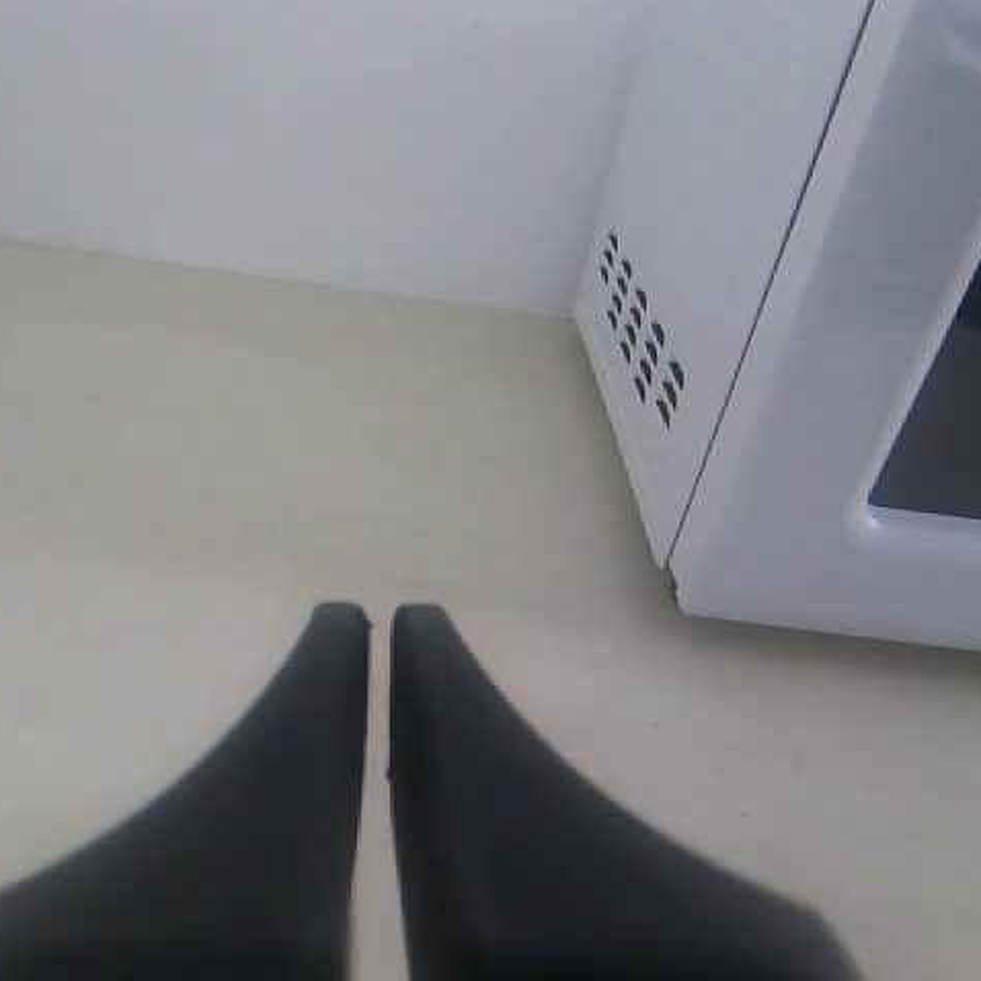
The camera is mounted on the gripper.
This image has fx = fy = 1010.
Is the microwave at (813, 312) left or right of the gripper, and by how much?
13.5 cm right

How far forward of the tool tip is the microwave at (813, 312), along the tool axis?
around 22.3 cm

